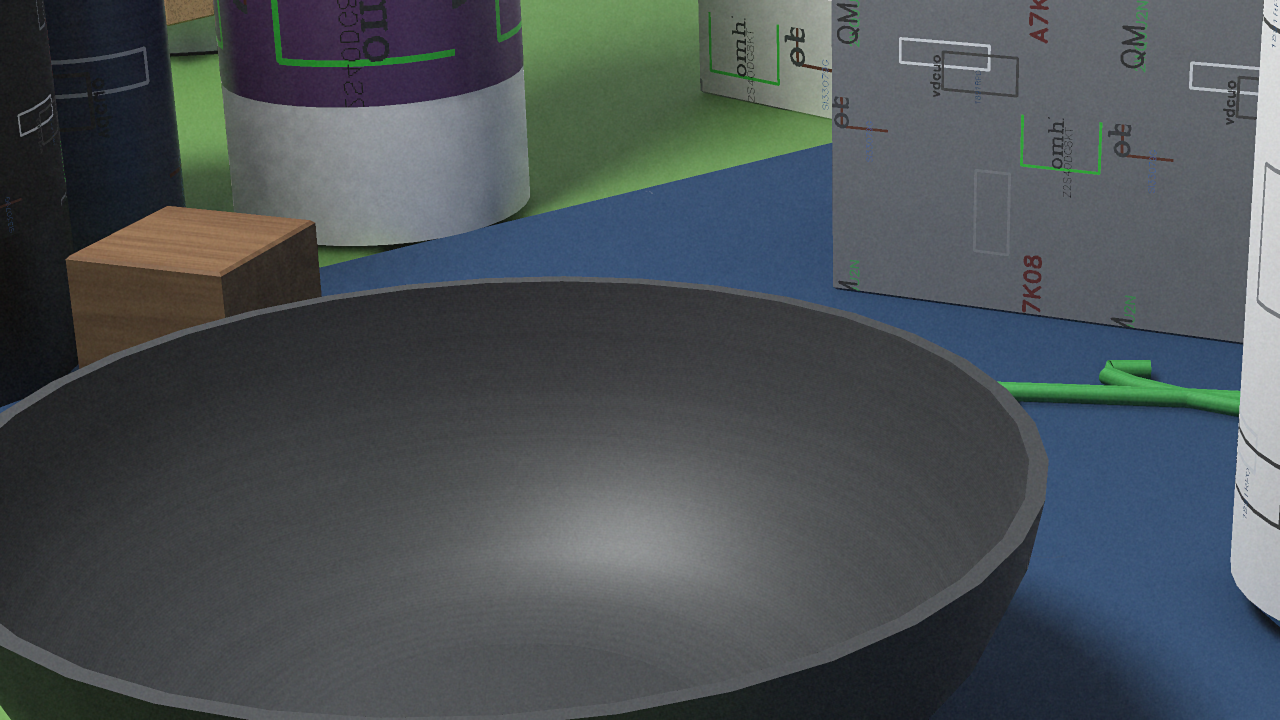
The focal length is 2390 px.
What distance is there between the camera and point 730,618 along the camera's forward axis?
43.2 cm

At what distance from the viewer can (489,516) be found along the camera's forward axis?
45.7 cm

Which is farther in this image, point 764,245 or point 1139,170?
point 764,245

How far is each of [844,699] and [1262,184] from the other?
146mm

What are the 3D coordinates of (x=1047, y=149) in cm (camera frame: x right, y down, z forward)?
(9.9, -5.1, 58.3)

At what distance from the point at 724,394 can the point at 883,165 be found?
0.167m

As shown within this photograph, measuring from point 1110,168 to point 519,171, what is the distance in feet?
0.627

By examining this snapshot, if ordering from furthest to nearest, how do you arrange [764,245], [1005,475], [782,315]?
[764,245], [782,315], [1005,475]

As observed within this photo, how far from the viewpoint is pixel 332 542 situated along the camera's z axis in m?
0.448

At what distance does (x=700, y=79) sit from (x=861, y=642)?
526 millimetres

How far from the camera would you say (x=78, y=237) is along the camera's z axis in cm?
65.9

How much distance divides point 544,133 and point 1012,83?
23.8 cm

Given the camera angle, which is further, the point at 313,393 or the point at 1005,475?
the point at 313,393

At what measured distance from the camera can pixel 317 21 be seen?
650 mm

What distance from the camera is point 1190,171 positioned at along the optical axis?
0.567 m

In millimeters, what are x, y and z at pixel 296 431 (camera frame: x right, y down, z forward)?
(-65, 14, 453)

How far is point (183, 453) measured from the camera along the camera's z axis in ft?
1.440

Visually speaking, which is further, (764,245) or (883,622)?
(764,245)

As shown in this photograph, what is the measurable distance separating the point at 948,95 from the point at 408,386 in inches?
7.46

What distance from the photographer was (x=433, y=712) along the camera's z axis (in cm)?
41.2

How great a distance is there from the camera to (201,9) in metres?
0.885

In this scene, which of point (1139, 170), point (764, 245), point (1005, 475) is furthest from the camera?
point (764, 245)

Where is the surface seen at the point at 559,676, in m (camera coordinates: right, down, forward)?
(-0.014, 0.056, 0.423)
